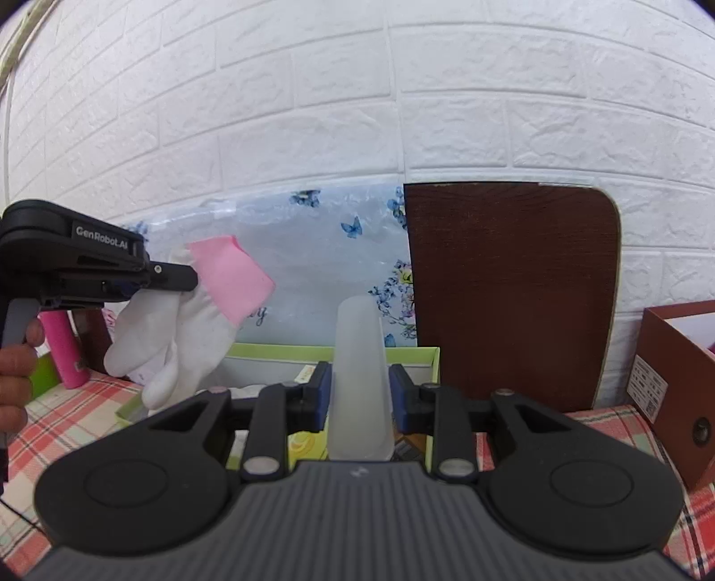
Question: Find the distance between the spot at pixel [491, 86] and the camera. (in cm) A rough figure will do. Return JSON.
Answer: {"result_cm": 25}

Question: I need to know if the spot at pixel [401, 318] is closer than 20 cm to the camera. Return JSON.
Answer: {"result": false}

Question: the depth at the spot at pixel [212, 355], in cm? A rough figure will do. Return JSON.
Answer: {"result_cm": 22}

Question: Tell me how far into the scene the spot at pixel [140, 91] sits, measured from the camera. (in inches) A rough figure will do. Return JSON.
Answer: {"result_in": 13}

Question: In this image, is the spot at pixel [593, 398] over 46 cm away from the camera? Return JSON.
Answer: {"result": false}

